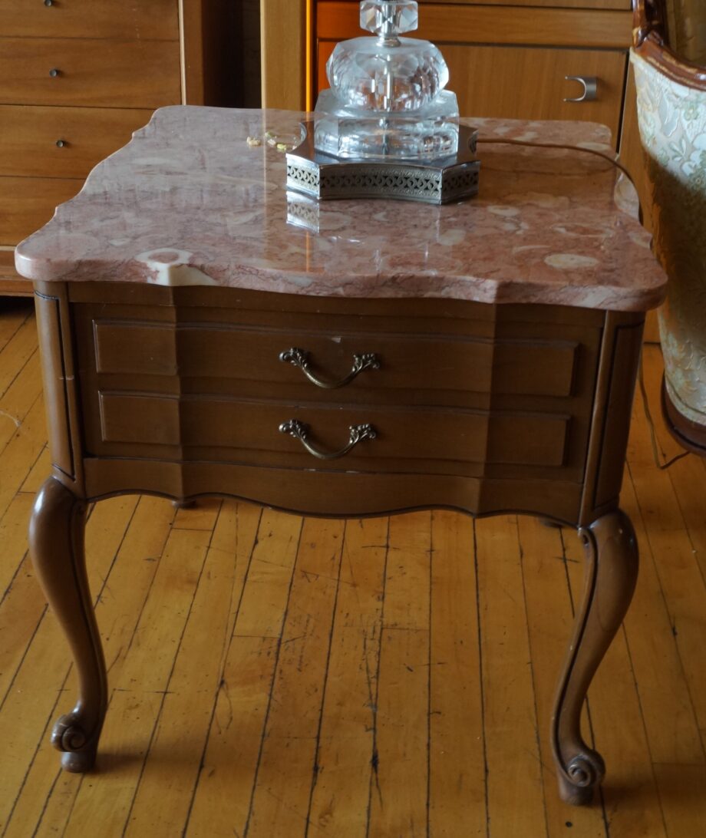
How long is the dresser drawer at (334, 360), as best you can tell?
Answer: 1.4 ft
Not the length, the width: how wide is the marble top side table?
Answer: 1.7 ft
